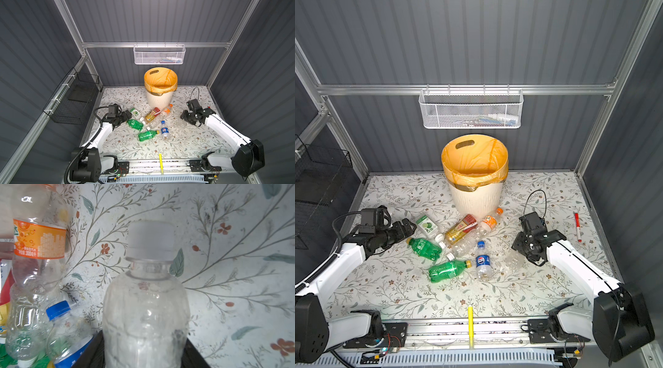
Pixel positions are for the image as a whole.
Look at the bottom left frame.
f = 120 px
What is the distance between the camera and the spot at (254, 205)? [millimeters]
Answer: About 120 millimeters
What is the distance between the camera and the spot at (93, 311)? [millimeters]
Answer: About 205 millimeters
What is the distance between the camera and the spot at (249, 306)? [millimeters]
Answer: About 139 millimeters
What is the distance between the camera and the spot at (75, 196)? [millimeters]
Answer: About 172 millimeters
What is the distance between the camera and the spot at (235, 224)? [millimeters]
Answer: About 127 millimeters
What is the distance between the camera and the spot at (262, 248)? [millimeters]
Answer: About 125 millimeters
